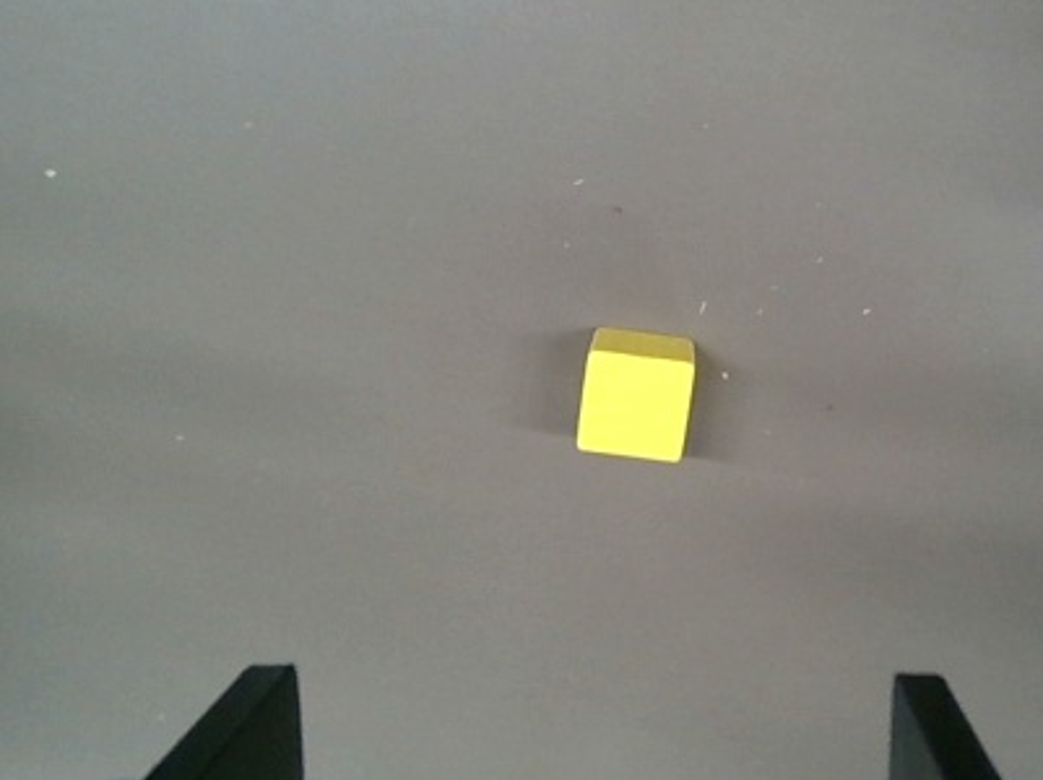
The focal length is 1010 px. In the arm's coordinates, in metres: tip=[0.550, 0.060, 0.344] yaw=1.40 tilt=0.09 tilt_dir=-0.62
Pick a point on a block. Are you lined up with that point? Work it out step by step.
Block: at (641, 373)
Going straight down, the gripper lands at: (670, 314)
Error right in the picture ≈ -0.013 m
Error up in the picture ≈ -0.019 m
Picture right, in the arm's axes = (cos(yaw), sin(yaw)) = (cos(1.40), sin(1.40)) = (0.170, 0.985)
Picture up, in the arm's axes = (-sin(yaw), cos(yaw)) = (-0.985, 0.170)
Move = error right × picture right + error up × picture up = -0.013 × (0.170, 0.985) + (-0.019) × (-0.985, 0.170) = (0.017, -0.016) m
Target = tip + move = (0.550, 0.060) + (0.017, -0.016) = (0.567, 0.044) m
Length of the move = √(0.017² + (-0.016)²) = 0.023 m
Lined up (within 0.02 m)? 0.023 ≥ 0.02, so no
